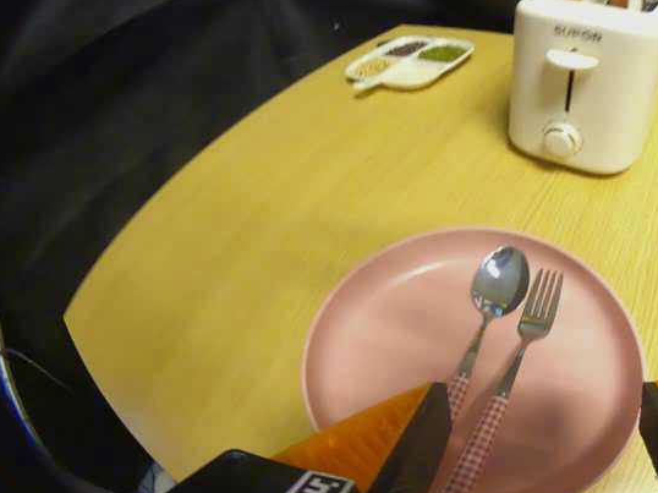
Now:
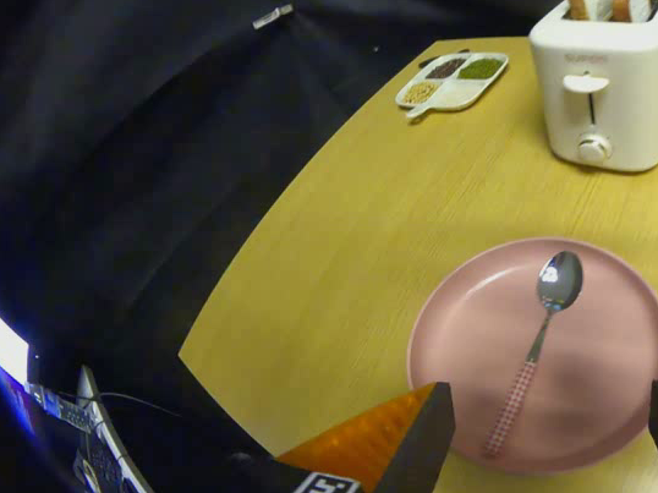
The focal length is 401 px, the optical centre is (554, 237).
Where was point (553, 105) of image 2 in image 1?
[524, 86]
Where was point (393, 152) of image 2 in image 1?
[330, 123]
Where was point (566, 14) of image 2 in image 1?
out of view
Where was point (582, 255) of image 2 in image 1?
[532, 253]
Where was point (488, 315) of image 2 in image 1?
[411, 312]
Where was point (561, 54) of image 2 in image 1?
[551, 26]
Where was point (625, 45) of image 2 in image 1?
[622, 28]
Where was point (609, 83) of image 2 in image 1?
[598, 65]
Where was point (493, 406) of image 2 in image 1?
hidden
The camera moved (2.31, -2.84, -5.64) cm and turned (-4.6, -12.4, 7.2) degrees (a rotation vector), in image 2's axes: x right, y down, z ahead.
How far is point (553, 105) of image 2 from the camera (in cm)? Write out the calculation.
Match in image 1: (524, 86)
Lens distortion: too large to triangulate
Depth by eye ≈ 35.2 cm
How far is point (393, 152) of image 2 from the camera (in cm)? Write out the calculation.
Match in image 1: (330, 123)
Lens distortion: too large to triangulate
Depth by eye ≈ 48.4 cm
